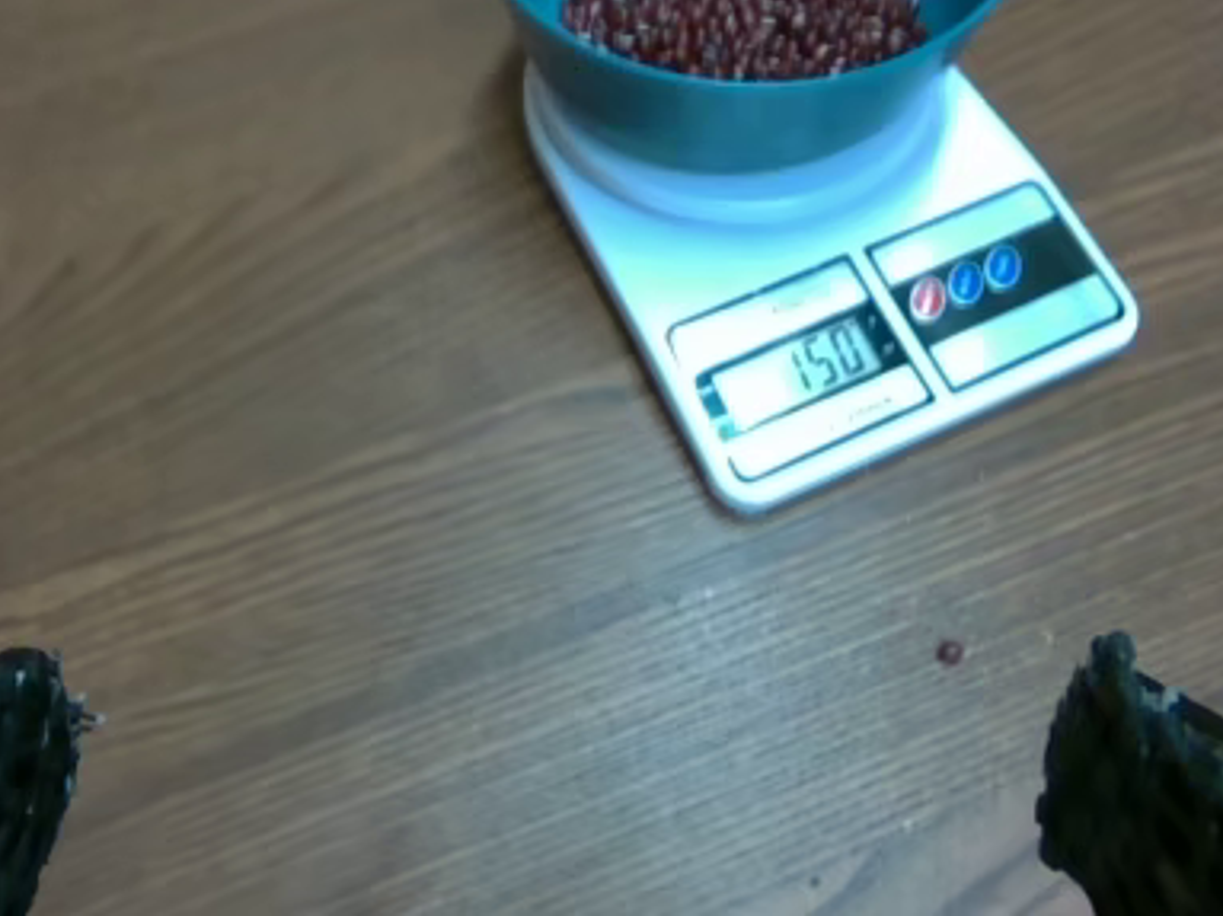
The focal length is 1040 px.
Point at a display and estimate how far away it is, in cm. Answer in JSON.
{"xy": [825, 359], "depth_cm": 32.8}
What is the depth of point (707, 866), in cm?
27.3
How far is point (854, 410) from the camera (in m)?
0.318
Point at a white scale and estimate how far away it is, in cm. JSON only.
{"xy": [863, 292], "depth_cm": 33.5}
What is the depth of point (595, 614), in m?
0.308
